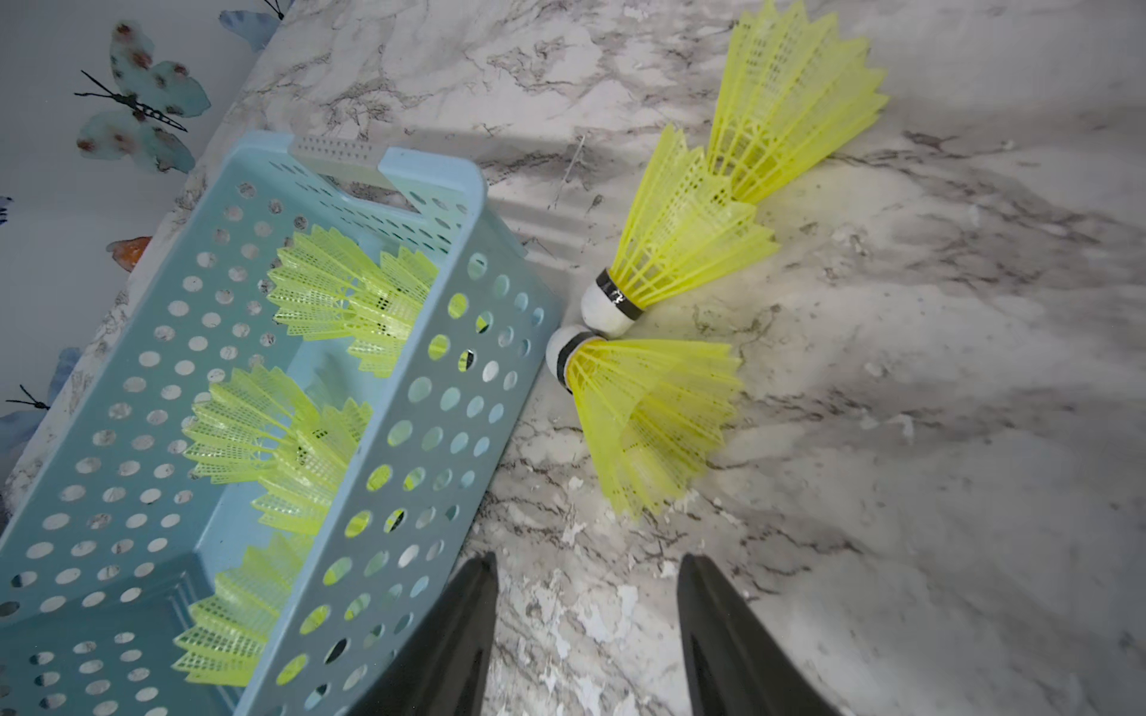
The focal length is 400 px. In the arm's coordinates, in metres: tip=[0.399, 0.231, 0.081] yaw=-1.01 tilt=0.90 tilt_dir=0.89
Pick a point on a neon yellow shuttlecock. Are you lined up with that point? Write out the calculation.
Neon yellow shuttlecock: at (797, 100)
Where the gripper would land if it went straight down: (647, 560)
Error right in the image ≈ 0.073 m
Error up in the image ≈ 0.143 m
Image right, in the arm's axes = (cos(yaw), sin(yaw)) = (cos(-1.01), sin(-1.01)) = (0.532, -0.847)
Image up, in the arm's axes = (-sin(yaw), cos(yaw)) = (0.847, 0.532)
Move = error right * image right + error up * image up = 0.073 * (0.532, -0.847) + 0.143 * (0.847, 0.532) = (0.160, 0.014) m
Goal = tip + move = (0.399, 0.231) + (0.160, 0.014) = (0.559, 0.245) m
Length of the move = sqrt(0.160^2 + 0.014^2) = 0.161 m
Lined up (within 0.02 m)? 0.161 >= 0.02, so no
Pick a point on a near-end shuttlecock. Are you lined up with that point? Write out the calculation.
Near-end shuttlecock: at (340, 296)
Where the gripper would land if it went straight down: (647, 560)
Error right in the image ≈ -0.153 m
Error up in the image ≈ 0.119 m
Image right, in the arm's axes = (cos(yaw), sin(yaw)) = (cos(-1.01), sin(-1.01)) = (0.532, -0.847)
Image up, in the arm's axes = (-sin(yaw), cos(yaw)) = (0.847, 0.532)
Move = error right * image right + error up * image up = -0.153 * (0.532, -0.847) + 0.119 * (0.847, 0.532) = (0.019, 0.193) m
Goal = tip + move = (0.399, 0.231) + (0.019, 0.193) = (0.418, 0.424) m
Length of the move = sqrt(0.019^2 + 0.193^2) = 0.194 m
Lined up (within 0.02 m)? 0.194 >= 0.02, so no
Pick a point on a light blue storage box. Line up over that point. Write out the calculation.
Light blue storage box: at (121, 538)
Where the gripper would land if it went straight down: (647, 560)
Error right in the image ≈ -0.301 m
Error up in the image ≈ 0.002 m
Image right, in the arm's axes = (cos(yaw), sin(yaw)) = (cos(-1.01), sin(-1.01)) = (0.532, -0.847)
Image up, in the arm's axes = (-sin(yaw), cos(yaw)) = (0.847, 0.532)
Move = error right * image right + error up * image up = -0.301 * (0.532, -0.847) + 0.002 * (0.847, 0.532) = (-0.158, 0.256) m
Goal = tip + move = (0.399, 0.231) + (-0.158, 0.256) = (0.241, 0.487) m
Length of the move = sqrt((-0.158)^2 + 0.256^2) = 0.301 m
Already lined up (within 0.02 m)? 0.301 >= 0.02, so no
